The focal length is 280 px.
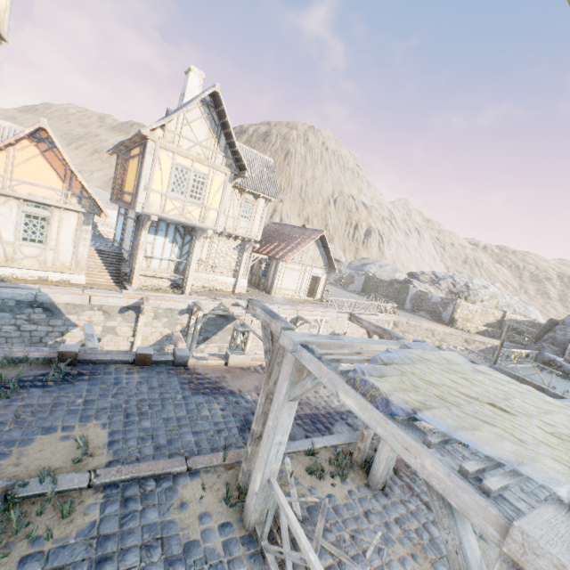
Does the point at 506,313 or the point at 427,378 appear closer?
the point at 427,378

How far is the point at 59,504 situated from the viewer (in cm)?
368

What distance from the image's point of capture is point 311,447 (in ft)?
20.3

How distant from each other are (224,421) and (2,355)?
5.28m

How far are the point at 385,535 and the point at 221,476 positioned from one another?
9.52ft

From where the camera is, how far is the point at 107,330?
12984mm

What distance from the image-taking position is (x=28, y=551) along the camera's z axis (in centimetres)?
334

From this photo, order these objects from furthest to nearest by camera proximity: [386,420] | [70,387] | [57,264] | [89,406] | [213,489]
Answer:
[57,264]
[70,387]
[89,406]
[213,489]
[386,420]

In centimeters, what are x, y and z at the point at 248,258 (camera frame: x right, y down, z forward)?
(-269, -191, 2073)

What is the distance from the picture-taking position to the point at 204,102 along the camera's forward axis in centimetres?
1284

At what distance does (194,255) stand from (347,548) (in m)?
13.9

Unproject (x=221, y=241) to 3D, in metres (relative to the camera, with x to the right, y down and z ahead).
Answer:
(-4.28, -2.91, 19.17)

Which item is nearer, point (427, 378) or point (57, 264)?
point (427, 378)

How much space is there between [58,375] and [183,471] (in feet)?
12.6

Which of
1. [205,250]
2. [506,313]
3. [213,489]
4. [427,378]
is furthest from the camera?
[506,313]

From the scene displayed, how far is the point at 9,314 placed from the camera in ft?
35.4

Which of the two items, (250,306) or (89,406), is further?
(89,406)

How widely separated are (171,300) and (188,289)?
5.49 feet

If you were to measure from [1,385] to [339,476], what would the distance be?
7.08 metres

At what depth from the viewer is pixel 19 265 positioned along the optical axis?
12.0m

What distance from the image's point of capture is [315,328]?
2170 centimetres

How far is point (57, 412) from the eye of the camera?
5.48m

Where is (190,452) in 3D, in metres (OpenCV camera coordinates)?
(-1.78, 3.15, 5.35)
